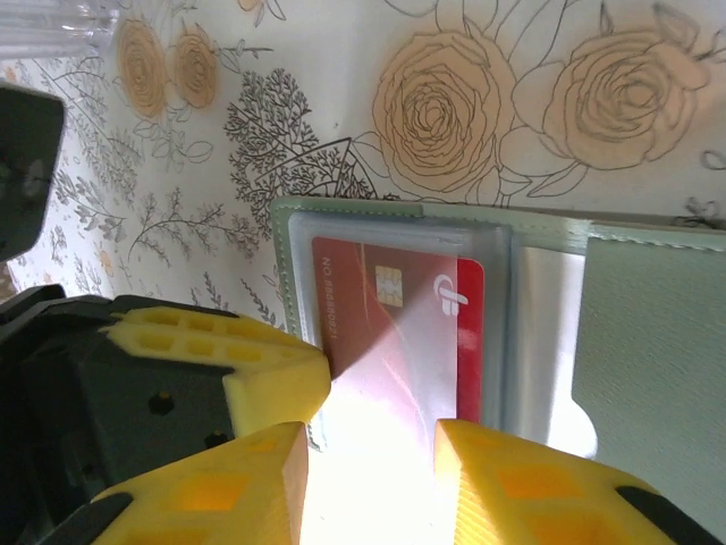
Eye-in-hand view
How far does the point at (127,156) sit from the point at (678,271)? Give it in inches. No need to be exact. 9 inches
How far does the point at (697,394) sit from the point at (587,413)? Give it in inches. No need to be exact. 1 inch
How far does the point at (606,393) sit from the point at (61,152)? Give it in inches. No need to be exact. 13 inches
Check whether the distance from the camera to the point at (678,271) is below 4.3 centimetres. no
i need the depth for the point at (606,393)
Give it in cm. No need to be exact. 10 centimetres
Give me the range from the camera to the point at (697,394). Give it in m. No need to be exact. 0.09 metres
